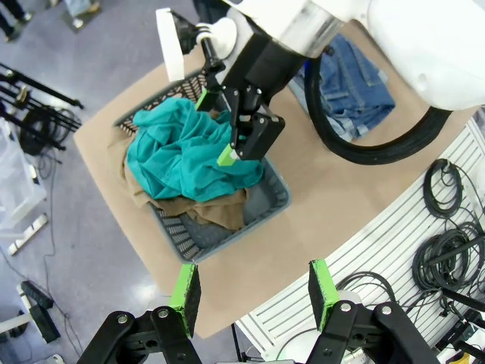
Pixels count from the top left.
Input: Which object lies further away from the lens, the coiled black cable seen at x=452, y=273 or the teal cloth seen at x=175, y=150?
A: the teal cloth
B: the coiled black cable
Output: B
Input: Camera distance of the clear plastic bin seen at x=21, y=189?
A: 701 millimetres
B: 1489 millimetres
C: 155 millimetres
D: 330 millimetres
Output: B
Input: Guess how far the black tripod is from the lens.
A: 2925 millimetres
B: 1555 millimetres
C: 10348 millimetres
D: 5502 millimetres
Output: B
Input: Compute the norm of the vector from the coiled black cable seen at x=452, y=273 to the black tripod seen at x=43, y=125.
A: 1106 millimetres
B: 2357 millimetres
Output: B
